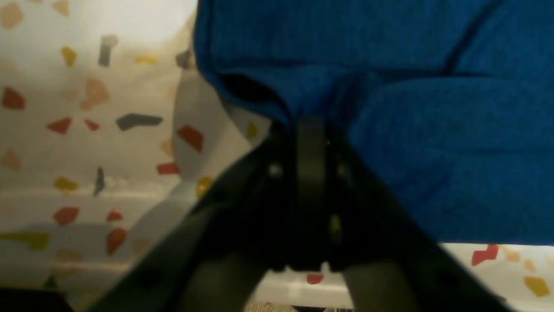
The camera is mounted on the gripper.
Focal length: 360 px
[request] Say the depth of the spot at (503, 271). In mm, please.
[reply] Around 181 mm.
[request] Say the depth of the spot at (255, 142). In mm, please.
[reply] Around 177 mm.
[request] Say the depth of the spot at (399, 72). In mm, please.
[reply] Around 176 mm.
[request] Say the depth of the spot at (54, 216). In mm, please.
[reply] Around 163 mm.
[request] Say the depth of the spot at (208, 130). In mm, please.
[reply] Around 176 mm.
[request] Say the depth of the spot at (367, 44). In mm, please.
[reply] Around 179 mm.
